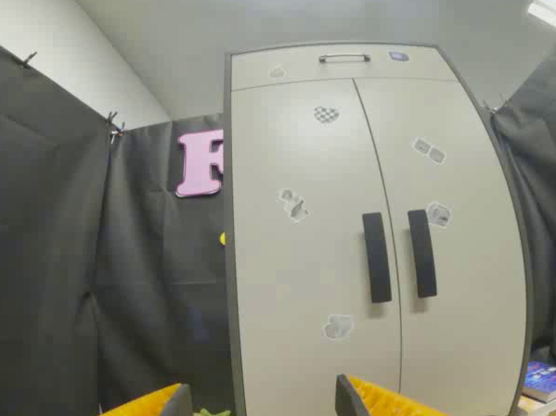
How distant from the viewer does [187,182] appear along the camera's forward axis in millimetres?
1181

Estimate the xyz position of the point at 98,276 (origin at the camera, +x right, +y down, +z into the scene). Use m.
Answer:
(-0.715, 0.297, 0.999)

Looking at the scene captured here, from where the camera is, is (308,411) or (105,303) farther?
(105,303)

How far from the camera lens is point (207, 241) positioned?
107.8 cm

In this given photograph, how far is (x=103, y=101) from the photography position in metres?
1.766

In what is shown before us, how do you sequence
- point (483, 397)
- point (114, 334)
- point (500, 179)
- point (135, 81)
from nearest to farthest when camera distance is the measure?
point (483, 397), point (500, 179), point (114, 334), point (135, 81)

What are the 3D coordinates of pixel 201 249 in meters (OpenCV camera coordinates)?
(-0.283, 0.174, 1.066)

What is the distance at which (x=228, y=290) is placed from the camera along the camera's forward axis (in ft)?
1.575

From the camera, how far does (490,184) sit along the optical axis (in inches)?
17.91

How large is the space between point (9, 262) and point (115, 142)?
83.2 cm

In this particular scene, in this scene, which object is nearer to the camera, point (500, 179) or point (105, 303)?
point (500, 179)

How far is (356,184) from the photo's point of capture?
0.506m

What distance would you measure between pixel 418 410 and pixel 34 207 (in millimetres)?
1099

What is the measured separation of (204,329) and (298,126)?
2.766ft

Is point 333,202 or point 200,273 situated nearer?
point 333,202

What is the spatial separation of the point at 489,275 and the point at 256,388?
459 millimetres

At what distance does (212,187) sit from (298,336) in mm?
858

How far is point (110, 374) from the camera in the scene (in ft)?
2.824

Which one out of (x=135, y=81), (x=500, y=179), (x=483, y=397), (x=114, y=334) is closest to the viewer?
(x=483, y=397)

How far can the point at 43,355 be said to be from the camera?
0.601 metres

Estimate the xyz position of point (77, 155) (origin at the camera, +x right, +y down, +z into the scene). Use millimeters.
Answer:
(-813, -272, 1004)

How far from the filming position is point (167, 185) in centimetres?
116.2

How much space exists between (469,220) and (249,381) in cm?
49.5
